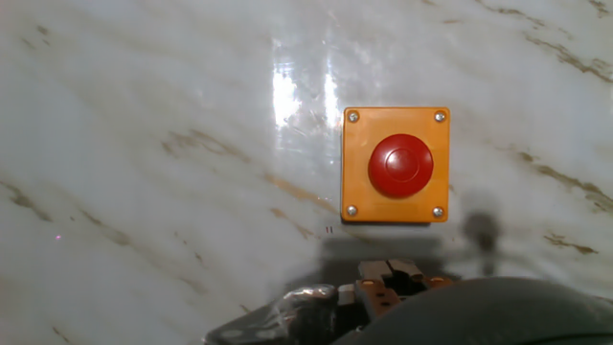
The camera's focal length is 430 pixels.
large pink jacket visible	No.
viewer distance to the spot at pixel (485,258)	36.1 centimeters.
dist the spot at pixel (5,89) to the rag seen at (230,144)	Not in the image.
the spot at pixel (335,27) depth estimate	36.0 centimeters.
